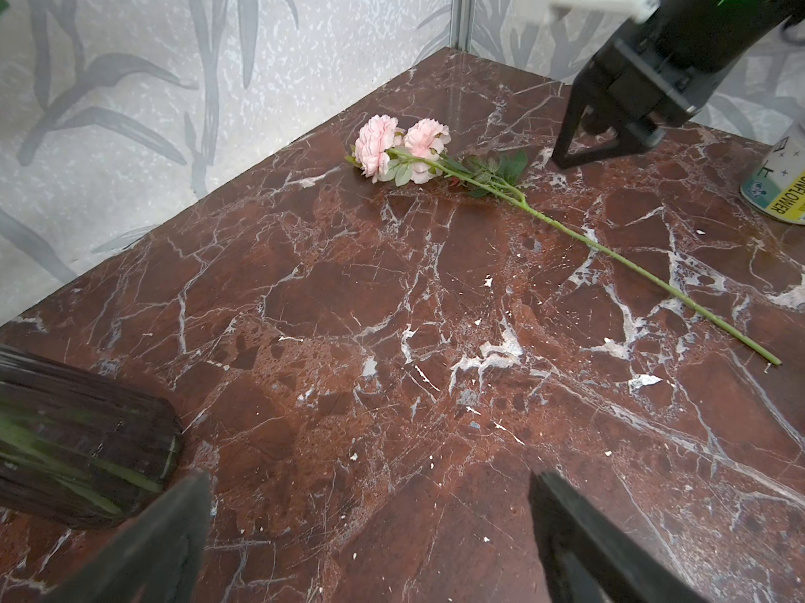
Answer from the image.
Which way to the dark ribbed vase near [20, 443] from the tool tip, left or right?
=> Compared with the jaws, the dark ribbed vase near [20, 443] is off to the left.
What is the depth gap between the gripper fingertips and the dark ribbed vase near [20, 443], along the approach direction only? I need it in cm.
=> To be level with the dark ribbed vase near [20, 443], the gripper must still advance 8.1 cm.
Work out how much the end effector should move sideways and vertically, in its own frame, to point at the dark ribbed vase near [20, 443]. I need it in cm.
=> In the end effector's frame, pointing the fingers straight at the dark ribbed vase near [20, 443] calls for a shift of 20.9 cm to the left and 7.4 cm down.
